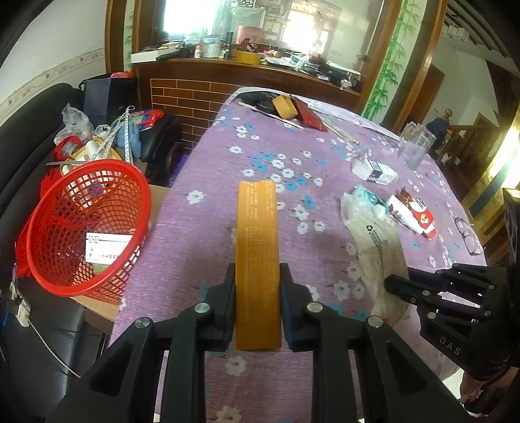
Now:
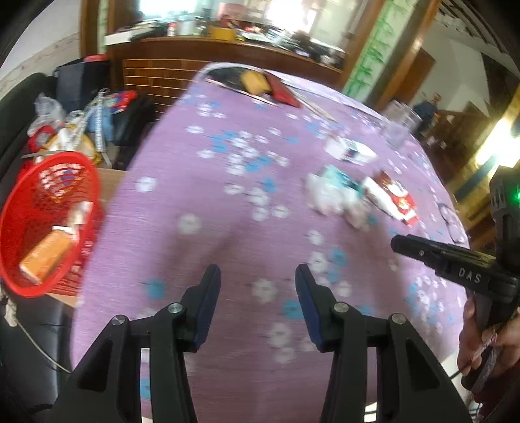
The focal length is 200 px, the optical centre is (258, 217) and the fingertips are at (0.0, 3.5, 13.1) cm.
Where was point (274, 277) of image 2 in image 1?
[317, 283]
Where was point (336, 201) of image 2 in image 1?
[368, 217]
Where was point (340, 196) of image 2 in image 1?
[371, 212]
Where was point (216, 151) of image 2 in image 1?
[257, 170]
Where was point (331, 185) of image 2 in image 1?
[363, 202]
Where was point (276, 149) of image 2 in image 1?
[310, 170]
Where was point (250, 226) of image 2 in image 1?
[295, 238]
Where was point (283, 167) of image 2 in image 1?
[318, 186]
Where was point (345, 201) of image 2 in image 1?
[376, 217]
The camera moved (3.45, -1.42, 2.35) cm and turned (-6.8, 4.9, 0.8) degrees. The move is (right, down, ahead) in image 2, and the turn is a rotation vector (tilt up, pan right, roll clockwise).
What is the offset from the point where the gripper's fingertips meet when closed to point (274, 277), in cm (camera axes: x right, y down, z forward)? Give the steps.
In image 1: (317, 283)
Lens distortion: too large to triangulate
Depth by eye ≈ 20.9 cm
Right of the camera ≈ 1.7 cm
Down from the camera ≈ 6.5 cm
From the fingertips = (right, down, depth) − fingertips = (1.7, 6.5, 20.9) − (0.0, 3.5, 13.1) = (1.7, 3.0, 7.8) cm
Between the fingers? no
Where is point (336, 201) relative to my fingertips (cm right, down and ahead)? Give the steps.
In image 1: (368, 217)
Lens distortion: too large to triangulate
Depth by eye ≈ 24.8 cm
Right of the camera ≈ 10.2 cm
Down from the camera ≈ -2.0 cm
From the fingertips = (right, down, depth) − fingertips = (10.2, -2.0, 24.8) − (0.0, 3.5, 13.1) = (10.2, -5.5, 11.7) cm
Between the fingers? no
